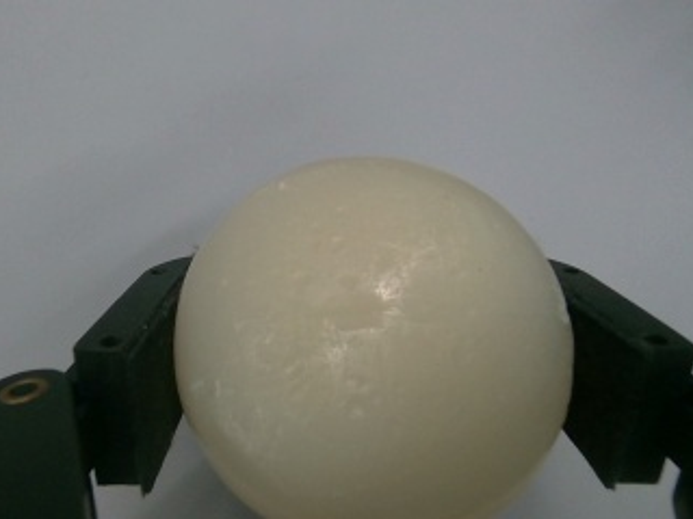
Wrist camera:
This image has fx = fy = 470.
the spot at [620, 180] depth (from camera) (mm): 153
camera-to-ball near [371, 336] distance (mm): 65
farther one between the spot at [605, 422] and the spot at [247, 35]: spot at [247, 35]
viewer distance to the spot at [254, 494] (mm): 63
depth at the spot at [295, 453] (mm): 62
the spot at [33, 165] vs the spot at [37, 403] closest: spot at [37, 403]
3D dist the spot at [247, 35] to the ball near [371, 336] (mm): 142
